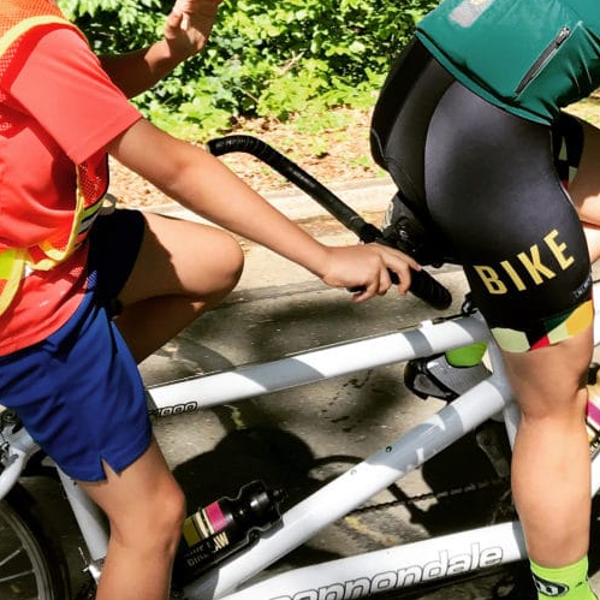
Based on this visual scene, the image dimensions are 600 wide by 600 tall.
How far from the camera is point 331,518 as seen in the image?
262 cm

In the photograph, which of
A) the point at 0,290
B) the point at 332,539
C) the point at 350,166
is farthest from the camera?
the point at 350,166

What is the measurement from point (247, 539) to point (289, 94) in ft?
17.1

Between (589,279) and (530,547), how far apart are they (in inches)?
26.6

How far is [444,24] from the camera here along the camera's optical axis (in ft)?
7.96

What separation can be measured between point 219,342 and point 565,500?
2330 mm

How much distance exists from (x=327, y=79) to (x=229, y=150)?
5396 mm

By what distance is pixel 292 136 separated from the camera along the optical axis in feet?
23.4

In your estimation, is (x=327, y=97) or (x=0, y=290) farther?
(x=327, y=97)

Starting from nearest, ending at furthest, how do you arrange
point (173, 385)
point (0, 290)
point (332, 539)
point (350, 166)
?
point (0, 290) → point (173, 385) → point (332, 539) → point (350, 166)

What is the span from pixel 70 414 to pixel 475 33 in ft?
3.67

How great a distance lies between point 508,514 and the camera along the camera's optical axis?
296cm

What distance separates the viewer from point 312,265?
6.85ft

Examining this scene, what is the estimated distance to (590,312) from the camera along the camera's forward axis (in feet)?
8.24

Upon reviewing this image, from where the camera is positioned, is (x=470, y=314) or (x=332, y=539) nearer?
(x=470, y=314)

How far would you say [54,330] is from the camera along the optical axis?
2.15 m

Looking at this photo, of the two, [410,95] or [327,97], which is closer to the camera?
[410,95]

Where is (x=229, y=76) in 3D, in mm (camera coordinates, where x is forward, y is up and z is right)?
(7362, 1437, -455)

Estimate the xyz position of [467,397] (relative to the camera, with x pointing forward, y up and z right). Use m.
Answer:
(2.71, -0.23, 0.39)

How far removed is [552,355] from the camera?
98.6 inches

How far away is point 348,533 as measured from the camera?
340cm

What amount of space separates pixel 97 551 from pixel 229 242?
0.72 meters

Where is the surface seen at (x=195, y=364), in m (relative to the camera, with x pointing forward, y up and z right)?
(4.48, -0.25, -0.40)
